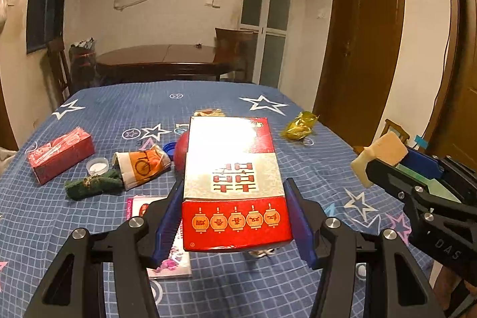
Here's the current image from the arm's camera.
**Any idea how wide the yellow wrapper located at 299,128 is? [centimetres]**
4.5

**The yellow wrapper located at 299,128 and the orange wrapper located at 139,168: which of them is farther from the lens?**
yellow wrapper

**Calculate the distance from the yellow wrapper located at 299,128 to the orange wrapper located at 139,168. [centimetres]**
31.8

